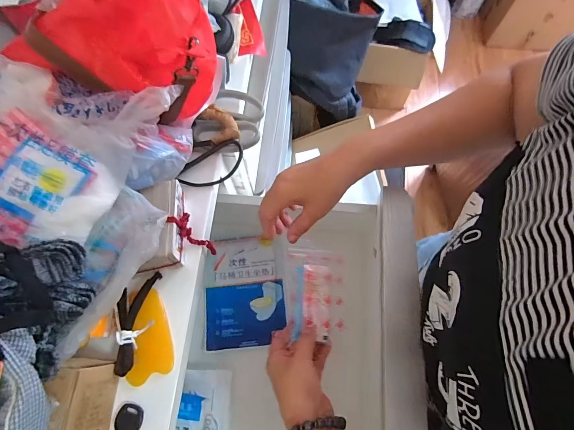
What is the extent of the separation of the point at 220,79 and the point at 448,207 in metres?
1.073

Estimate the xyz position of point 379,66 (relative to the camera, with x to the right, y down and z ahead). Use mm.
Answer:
(353, -570, 1292)

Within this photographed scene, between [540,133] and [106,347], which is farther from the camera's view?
[106,347]

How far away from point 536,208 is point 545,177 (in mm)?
24

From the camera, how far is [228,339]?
50.6 centimetres

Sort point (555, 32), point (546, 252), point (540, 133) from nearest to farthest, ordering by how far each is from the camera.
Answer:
point (546, 252) → point (540, 133) → point (555, 32)

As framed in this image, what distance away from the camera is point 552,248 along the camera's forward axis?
22.2cm

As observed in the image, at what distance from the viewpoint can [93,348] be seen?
0.348 meters

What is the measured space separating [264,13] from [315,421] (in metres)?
0.905

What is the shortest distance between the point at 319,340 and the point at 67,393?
0.270 m

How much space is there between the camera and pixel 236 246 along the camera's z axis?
1.824 feet

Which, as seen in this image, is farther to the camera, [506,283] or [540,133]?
[540,133]

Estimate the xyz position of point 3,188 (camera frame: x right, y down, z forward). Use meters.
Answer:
(-0.240, -0.023, 0.287)

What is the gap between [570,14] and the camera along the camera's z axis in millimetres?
1480

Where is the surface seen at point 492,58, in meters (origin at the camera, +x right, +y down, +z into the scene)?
(1.041, -0.792, 1.706)

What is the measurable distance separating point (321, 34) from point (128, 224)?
0.962 metres

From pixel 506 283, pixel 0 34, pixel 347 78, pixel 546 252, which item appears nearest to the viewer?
pixel 546 252

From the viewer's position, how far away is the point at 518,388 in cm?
22.0

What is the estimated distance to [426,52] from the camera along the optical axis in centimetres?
126.8

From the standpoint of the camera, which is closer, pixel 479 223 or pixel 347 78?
pixel 479 223

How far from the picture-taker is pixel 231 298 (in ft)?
1.755

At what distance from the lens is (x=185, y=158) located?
0.370 metres

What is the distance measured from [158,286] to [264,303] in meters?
0.192
